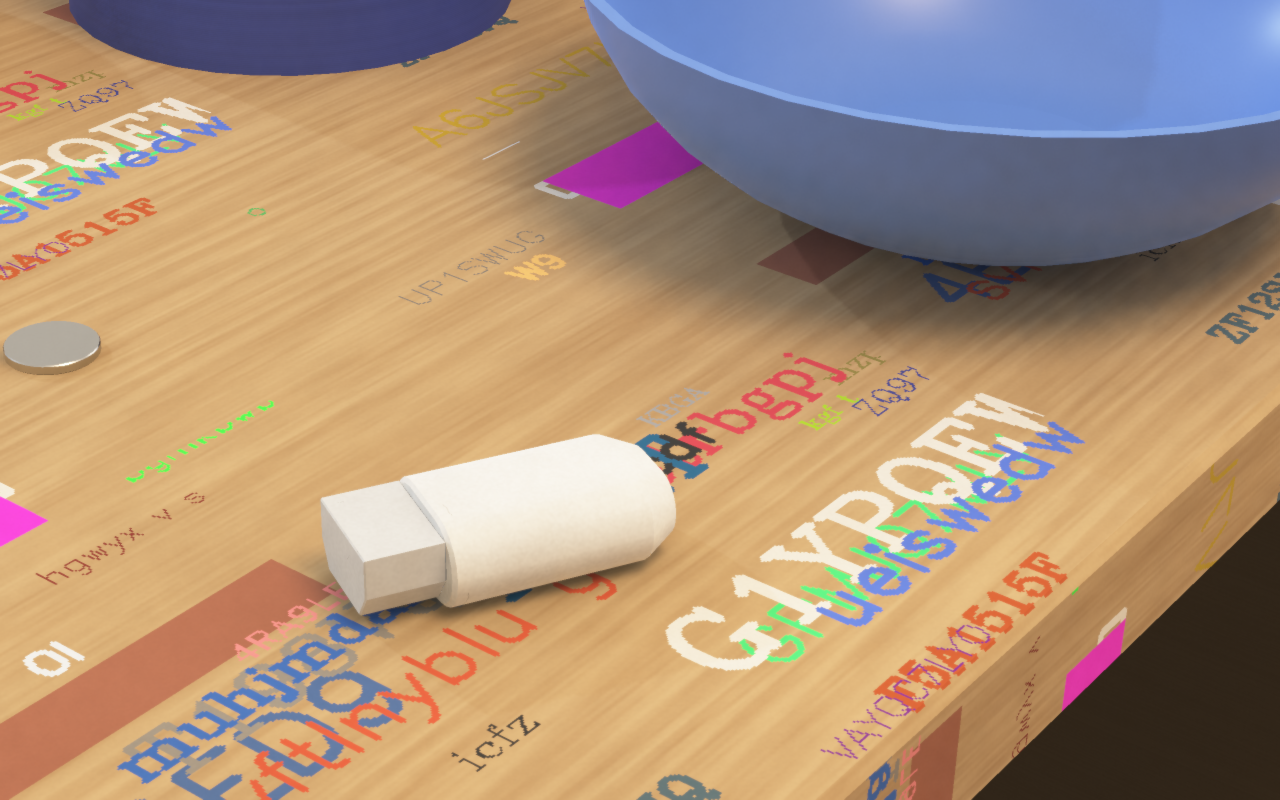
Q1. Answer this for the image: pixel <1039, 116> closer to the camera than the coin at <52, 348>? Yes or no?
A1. No.

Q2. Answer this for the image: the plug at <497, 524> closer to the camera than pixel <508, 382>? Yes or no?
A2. Yes.

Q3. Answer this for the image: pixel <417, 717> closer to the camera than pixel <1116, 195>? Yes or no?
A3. Yes.

